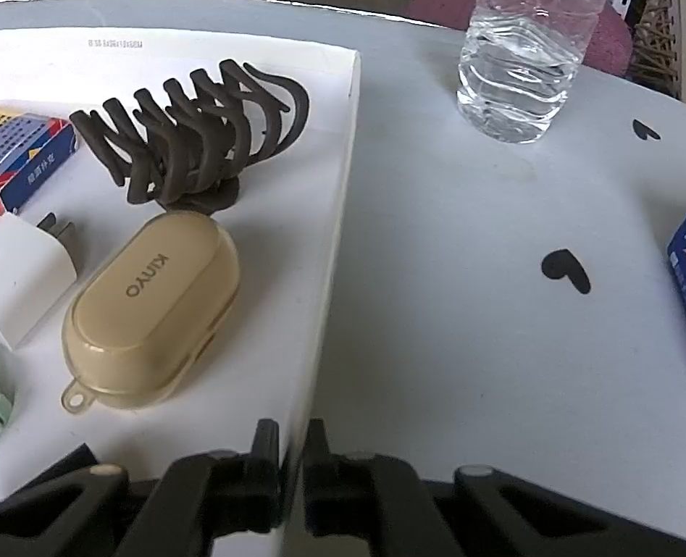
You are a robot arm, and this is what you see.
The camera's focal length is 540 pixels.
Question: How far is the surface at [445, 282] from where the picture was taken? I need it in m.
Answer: approx. 0.234 meters

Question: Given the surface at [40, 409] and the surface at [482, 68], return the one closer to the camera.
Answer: the surface at [40, 409]

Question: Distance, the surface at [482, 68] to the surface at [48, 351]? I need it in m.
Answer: approx. 0.265 meters

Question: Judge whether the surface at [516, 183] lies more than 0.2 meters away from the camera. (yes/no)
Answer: yes

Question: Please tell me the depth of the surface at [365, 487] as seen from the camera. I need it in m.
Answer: approx. 0.088 meters

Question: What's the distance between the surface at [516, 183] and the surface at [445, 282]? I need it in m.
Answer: approx. 0.092 meters

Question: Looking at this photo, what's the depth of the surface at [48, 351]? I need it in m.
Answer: approx. 0.183 meters

